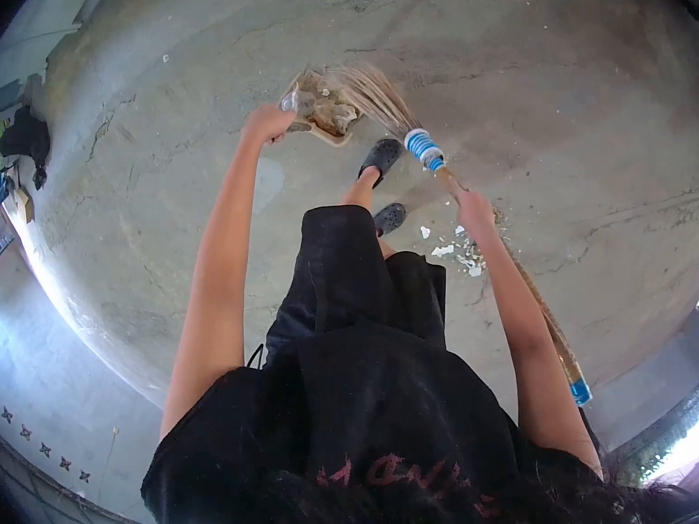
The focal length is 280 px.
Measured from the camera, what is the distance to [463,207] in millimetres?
476

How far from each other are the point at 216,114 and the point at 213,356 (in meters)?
1.072

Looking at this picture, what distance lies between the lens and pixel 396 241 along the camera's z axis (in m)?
1.164

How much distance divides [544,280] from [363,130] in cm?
123.4

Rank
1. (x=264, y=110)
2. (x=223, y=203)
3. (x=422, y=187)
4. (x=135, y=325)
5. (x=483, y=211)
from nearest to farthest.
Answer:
(x=223, y=203), (x=264, y=110), (x=483, y=211), (x=422, y=187), (x=135, y=325)

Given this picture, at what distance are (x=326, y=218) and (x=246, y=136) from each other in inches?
12.85

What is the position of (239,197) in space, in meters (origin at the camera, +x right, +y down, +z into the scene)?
(-0.136, -0.078, 0.316)

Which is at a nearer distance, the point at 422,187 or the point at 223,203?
the point at 223,203

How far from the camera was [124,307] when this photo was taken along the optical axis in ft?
5.103

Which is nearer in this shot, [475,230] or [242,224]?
[242,224]

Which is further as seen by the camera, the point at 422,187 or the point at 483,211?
the point at 422,187

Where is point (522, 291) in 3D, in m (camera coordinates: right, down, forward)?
(0.251, 0.045, 0.347)

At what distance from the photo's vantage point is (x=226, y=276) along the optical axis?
28.1 cm

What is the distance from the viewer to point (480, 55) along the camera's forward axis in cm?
70.8

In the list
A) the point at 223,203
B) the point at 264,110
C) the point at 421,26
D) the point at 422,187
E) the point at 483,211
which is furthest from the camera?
the point at 422,187

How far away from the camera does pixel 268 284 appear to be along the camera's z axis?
1348 millimetres

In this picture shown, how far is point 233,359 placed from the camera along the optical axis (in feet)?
0.718

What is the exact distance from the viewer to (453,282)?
132.2cm

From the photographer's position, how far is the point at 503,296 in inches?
14.66

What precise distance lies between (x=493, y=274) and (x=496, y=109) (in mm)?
791

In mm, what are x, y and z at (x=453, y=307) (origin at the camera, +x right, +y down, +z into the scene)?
(563, 251, 1422)

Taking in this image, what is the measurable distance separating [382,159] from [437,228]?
0.396m

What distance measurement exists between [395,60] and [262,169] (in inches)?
26.14
